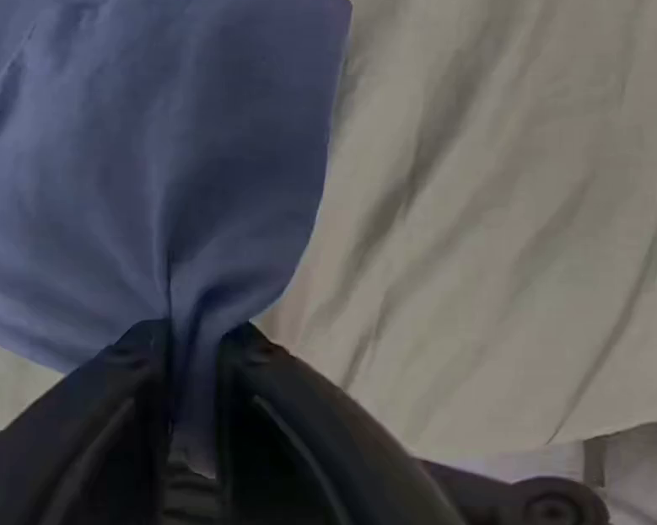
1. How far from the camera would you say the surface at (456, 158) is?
208 millimetres.
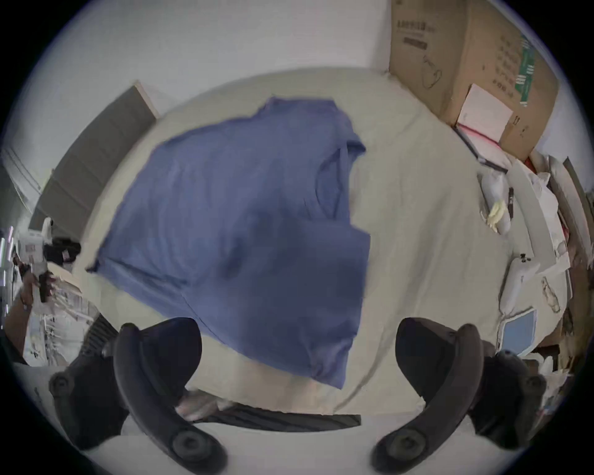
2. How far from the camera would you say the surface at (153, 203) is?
319 millimetres.
